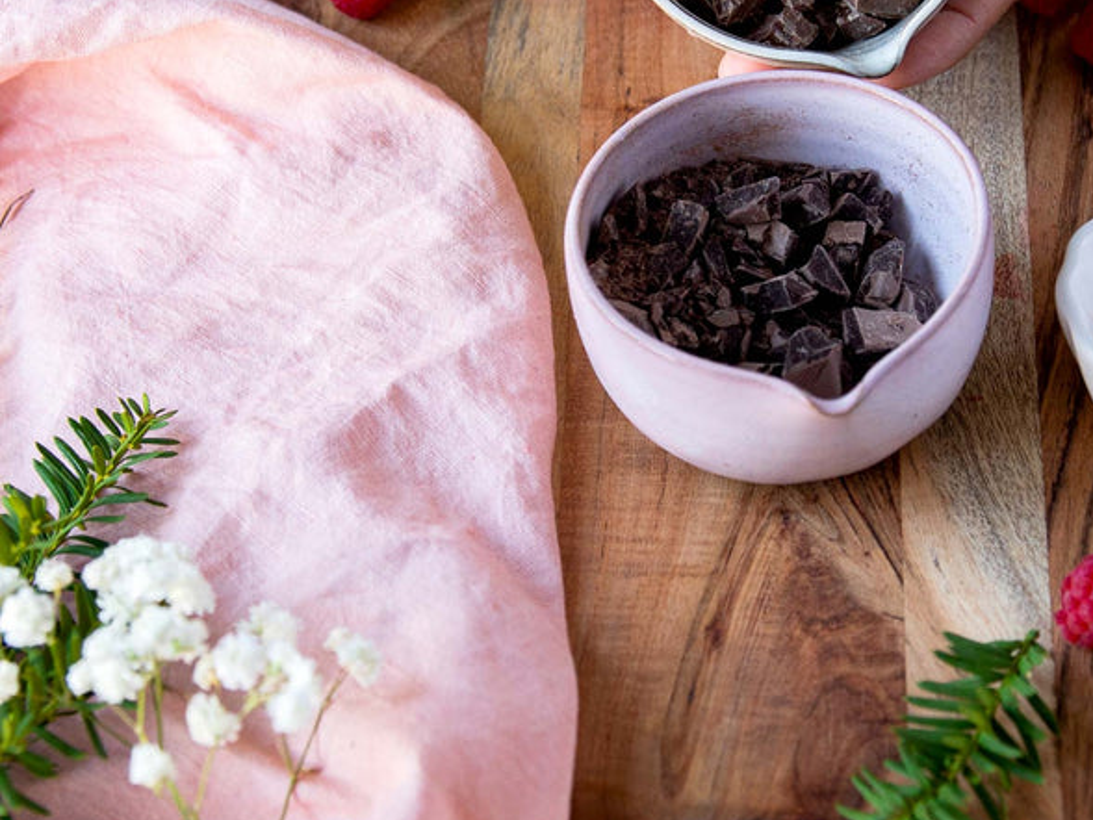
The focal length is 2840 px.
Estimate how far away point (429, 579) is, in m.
0.643
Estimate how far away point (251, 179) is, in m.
0.721
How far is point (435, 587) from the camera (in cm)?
64.2
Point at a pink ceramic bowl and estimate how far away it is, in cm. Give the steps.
Pixel: (763, 401)
Opposite edges: (713, 470), (873, 86)
Size in the image = √((873 − 713)² + (470 − 86)²) = 416 px
Physical size ≈ 9.6 cm
Depth = focal length × physical size / size in the image = 2840 × 9.6 / 416 = 65.5 cm
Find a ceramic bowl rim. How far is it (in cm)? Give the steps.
Pixel: (720, 366)
Opposite edges: (565, 230), (988, 249)
Size in the image = √((988 − 565)² + (249 − 230)²) = 423 px
Physical size ≈ 9.5 cm
Depth = focal length × physical size / size in the image = 2840 × 9.5 / 423 = 63.8 cm
